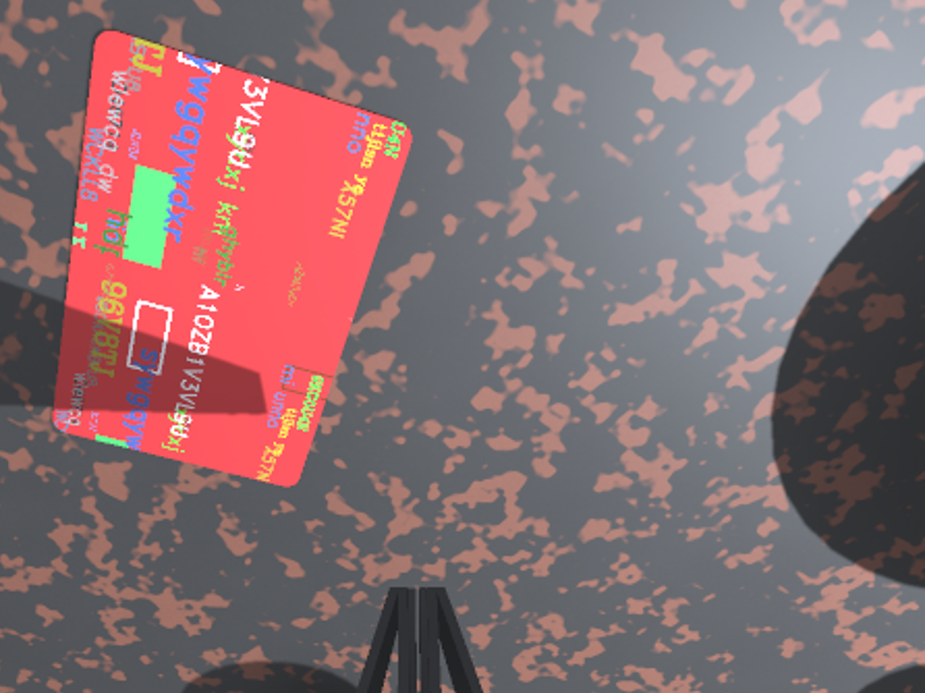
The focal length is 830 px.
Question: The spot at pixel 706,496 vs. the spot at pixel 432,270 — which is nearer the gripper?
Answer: The spot at pixel 432,270

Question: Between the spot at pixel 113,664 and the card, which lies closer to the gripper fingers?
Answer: The card

